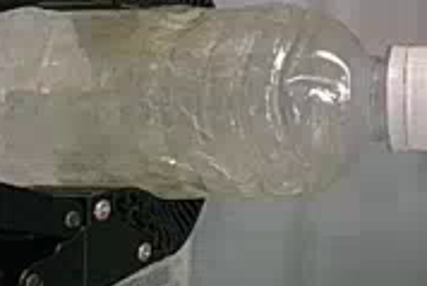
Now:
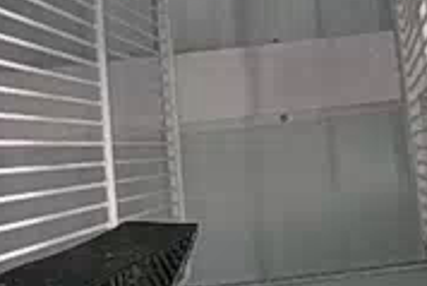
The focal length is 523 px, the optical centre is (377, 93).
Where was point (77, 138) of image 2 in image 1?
hidden
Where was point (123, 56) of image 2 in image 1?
out of view
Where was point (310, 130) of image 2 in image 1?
hidden
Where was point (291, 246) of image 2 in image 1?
[345, 279]
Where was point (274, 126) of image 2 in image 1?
hidden
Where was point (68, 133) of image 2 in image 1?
hidden
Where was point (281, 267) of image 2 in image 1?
out of view
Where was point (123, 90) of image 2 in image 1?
hidden
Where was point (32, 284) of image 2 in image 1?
on the gripper
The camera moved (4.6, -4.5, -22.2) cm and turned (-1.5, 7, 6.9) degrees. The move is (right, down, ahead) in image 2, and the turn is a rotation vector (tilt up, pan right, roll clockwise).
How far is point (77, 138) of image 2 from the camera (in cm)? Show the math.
In image 1: hidden, so can't triangulate
Depth by eye ≈ 62.9 cm
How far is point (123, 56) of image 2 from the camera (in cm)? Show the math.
In image 1: out of view, so can't triangulate
Depth by eye ≈ 61.8 cm
